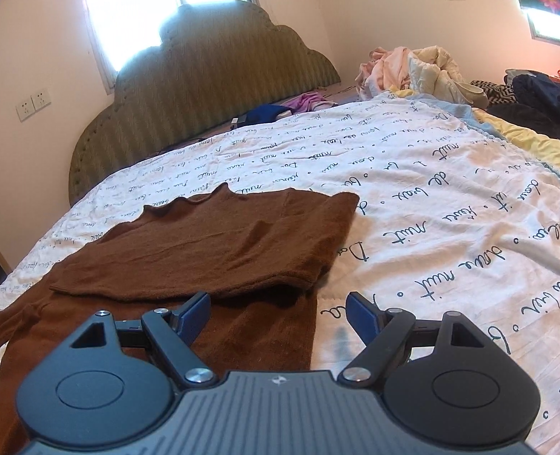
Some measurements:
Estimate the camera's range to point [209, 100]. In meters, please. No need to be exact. Approx. 1.31 m
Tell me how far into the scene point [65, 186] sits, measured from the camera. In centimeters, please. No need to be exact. Approx. 91 cm
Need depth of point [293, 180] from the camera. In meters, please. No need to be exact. Approx. 0.40 m
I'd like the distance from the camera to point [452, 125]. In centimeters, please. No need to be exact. Approx. 43 cm
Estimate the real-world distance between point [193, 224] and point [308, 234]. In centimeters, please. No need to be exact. Approx. 19 cm
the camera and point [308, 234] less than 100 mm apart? No
